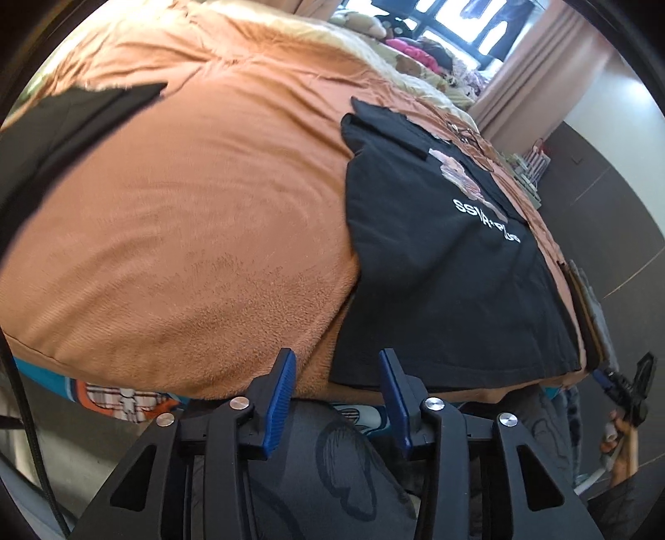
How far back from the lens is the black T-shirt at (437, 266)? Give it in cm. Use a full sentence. Along the camera's viewing axis, the black T-shirt at (437, 266) is 21.6 cm out.
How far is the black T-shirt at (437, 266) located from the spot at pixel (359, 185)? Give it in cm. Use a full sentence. A straight line from the black T-shirt at (437, 266) to the spot at pixel (359, 185) would be 11.5 cm long.
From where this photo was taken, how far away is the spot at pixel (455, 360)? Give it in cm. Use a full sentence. Looking through the camera, the spot at pixel (455, 360) is about 17.5 cm away.
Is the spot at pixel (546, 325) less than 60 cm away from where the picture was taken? Yes
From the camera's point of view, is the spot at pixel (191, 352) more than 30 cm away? No
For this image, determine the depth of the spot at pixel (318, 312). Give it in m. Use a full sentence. From where the picture was taken, the spot at pixel (318, 312) is about 0.162 m away.
